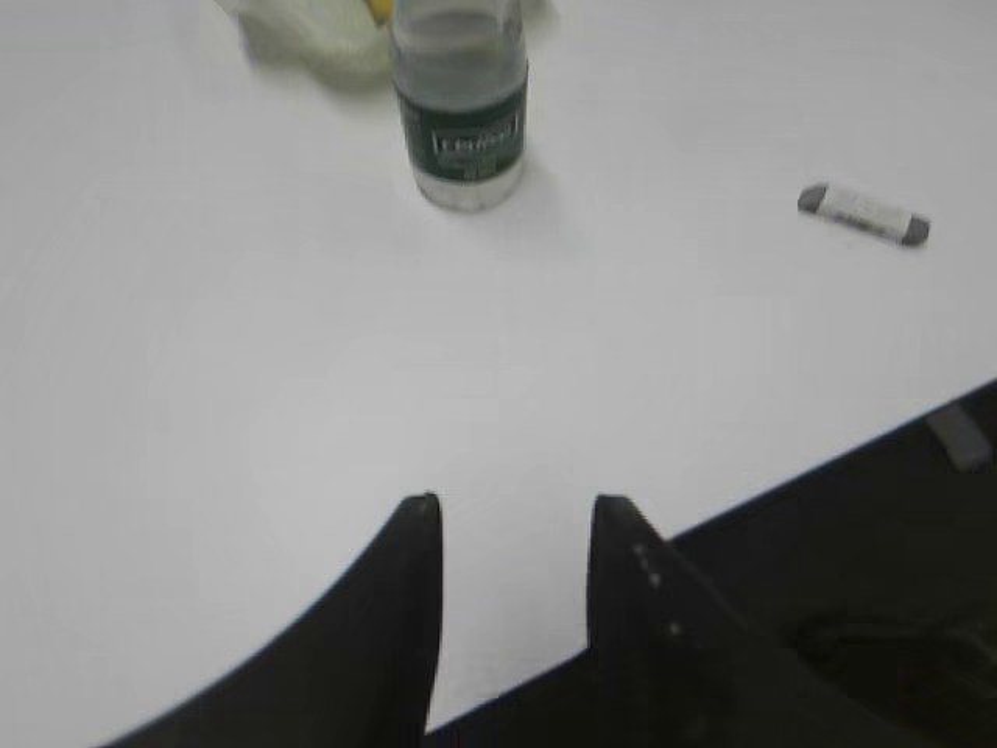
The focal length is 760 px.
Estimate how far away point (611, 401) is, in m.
0.357
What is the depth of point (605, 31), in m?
0.475
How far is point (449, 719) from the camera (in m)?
0.296
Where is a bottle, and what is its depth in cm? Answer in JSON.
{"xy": [458, 50], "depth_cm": 31.8}
